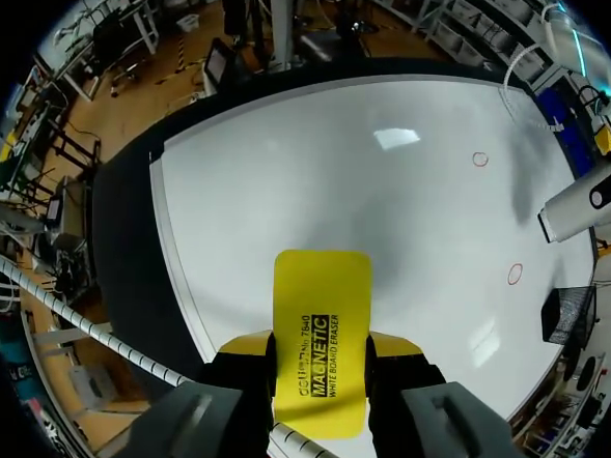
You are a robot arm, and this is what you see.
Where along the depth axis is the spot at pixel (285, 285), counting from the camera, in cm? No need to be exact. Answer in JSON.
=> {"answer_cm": 10}
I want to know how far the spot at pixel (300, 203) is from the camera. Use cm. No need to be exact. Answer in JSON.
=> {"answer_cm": 19}
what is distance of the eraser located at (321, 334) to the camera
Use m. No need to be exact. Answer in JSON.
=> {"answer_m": 0.09}
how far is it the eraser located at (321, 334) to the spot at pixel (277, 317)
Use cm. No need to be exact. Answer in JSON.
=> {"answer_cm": 2}
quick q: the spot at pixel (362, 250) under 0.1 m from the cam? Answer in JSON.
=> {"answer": false}
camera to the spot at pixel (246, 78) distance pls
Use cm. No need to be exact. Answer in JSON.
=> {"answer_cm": 78}
